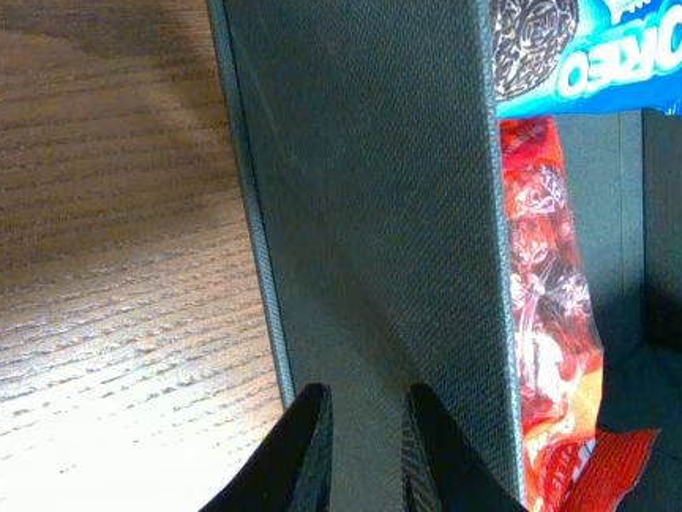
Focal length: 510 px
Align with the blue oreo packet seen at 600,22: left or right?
right

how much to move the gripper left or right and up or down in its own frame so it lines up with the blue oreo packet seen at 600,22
2.8 inches right / 2.4 inches up

